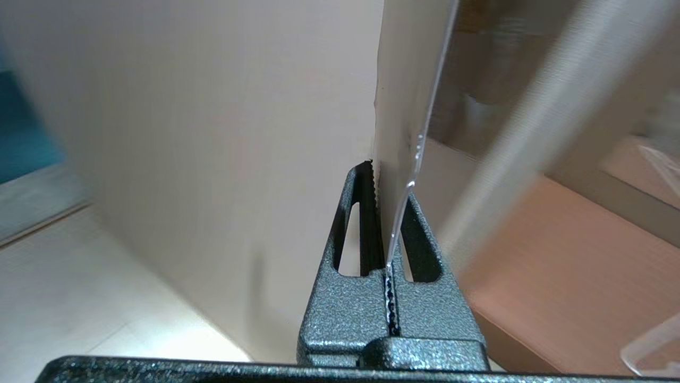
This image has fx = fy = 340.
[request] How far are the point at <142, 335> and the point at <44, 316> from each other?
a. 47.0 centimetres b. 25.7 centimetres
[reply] b.
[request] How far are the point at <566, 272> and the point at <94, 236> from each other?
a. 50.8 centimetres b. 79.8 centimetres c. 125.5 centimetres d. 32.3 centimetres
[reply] c.
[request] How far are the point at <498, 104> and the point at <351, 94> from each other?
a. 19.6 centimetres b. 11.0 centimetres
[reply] b.
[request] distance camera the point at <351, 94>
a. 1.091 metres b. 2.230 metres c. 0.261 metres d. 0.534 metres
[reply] c.
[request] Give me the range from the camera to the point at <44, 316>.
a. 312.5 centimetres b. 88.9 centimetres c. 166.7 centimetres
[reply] b.
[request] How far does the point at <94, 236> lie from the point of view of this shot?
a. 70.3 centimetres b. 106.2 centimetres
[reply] b.
